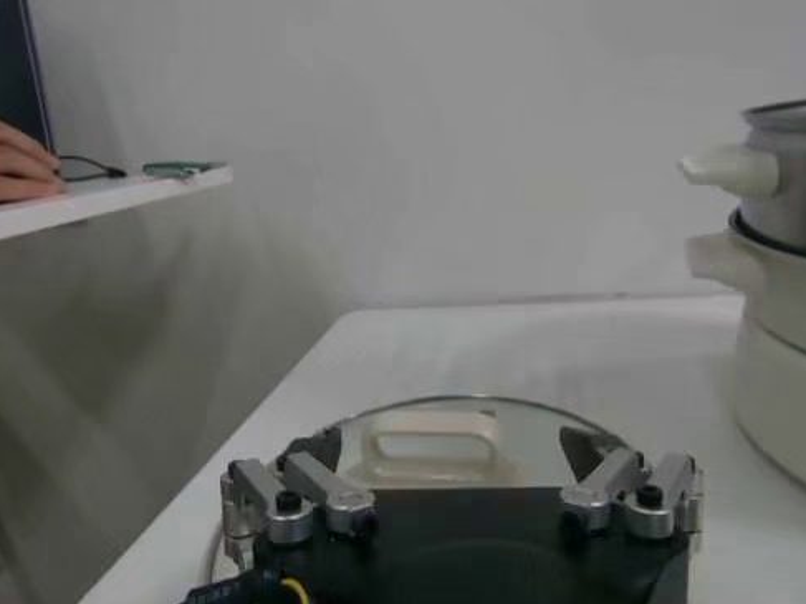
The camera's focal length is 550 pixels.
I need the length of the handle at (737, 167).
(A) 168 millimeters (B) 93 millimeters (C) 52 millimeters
(C) 52 millimeters
